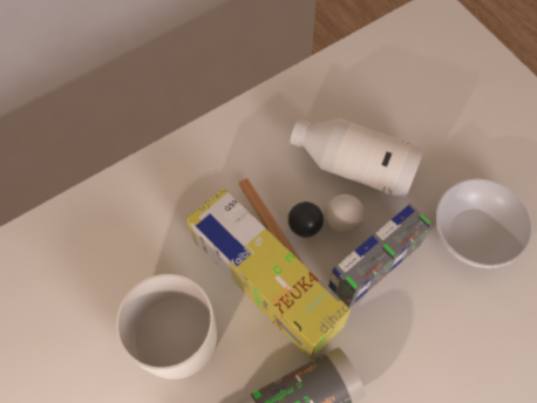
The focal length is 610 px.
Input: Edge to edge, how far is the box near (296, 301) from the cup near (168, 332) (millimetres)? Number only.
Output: 38
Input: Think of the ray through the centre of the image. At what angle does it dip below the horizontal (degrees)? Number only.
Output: 65
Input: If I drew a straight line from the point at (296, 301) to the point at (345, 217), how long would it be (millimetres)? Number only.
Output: 119
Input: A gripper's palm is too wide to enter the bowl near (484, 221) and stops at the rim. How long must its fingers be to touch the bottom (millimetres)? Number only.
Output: 30
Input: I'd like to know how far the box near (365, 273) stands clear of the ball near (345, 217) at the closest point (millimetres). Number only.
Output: 24
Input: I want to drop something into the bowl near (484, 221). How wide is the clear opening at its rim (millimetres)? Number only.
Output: 98
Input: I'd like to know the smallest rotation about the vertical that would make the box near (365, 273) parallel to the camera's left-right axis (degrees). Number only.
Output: 40
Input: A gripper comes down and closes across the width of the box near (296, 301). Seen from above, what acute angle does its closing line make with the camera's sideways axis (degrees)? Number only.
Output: 42
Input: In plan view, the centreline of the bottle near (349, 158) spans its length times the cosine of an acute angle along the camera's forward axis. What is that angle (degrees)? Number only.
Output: 65
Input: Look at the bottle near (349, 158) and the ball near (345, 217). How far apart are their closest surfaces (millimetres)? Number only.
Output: 20
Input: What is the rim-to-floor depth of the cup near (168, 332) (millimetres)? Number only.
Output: 66
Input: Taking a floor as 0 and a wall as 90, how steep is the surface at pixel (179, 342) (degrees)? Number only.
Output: 0
